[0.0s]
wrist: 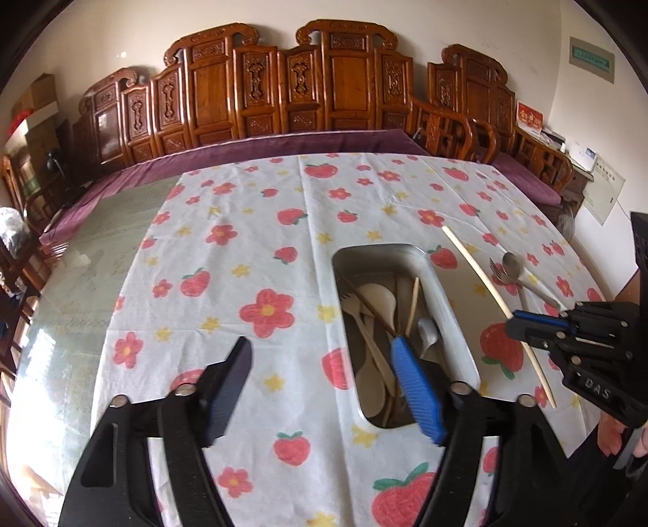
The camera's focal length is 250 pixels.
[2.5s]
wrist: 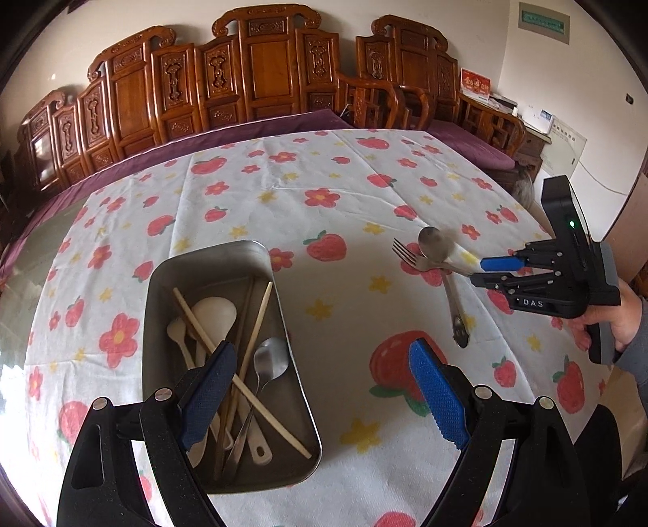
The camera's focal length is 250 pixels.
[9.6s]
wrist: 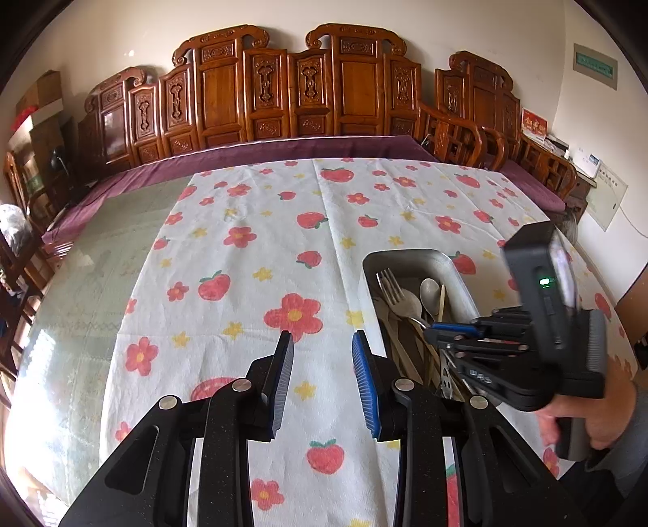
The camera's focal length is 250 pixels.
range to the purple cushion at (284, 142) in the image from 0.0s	983 mm
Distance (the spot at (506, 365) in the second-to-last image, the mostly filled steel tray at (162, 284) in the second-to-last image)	371 mm
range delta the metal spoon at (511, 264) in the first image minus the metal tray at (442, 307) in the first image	88 mm
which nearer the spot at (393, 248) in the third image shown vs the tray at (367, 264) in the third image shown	The tray at (367, 264) in the third image shown
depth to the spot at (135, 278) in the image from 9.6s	334 mm
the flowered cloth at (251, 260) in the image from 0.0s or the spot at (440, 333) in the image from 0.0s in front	The spot at (440, 333) in the image from 0.0s
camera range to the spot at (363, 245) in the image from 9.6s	385 mm
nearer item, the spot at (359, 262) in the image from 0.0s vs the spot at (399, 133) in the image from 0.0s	The spot at (359, 262) in the image from 0.0s
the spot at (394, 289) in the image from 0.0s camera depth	324 mm
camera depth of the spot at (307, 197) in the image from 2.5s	370 mm
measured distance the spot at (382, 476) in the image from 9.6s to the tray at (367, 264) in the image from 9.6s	234 mm
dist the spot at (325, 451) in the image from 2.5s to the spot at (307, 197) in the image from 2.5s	334 mm
